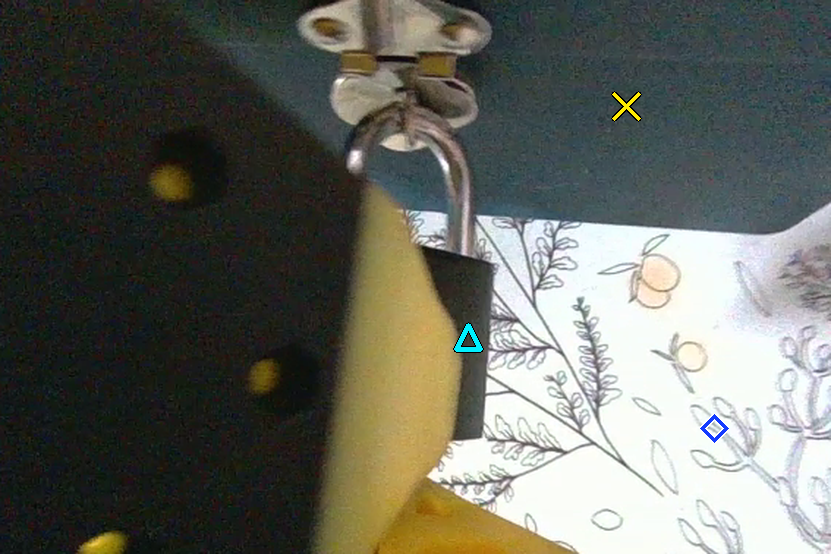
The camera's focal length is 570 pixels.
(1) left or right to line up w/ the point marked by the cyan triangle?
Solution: right
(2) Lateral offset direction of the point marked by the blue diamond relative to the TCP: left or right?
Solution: right
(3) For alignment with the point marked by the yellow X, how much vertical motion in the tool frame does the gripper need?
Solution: 6.1 centimeters up
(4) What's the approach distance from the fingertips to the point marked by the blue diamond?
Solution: around 3.1 centimeters
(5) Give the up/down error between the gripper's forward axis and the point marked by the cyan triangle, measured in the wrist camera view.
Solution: 3.1 centimeters up
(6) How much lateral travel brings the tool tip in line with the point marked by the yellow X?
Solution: 3.9 centimeters to the right
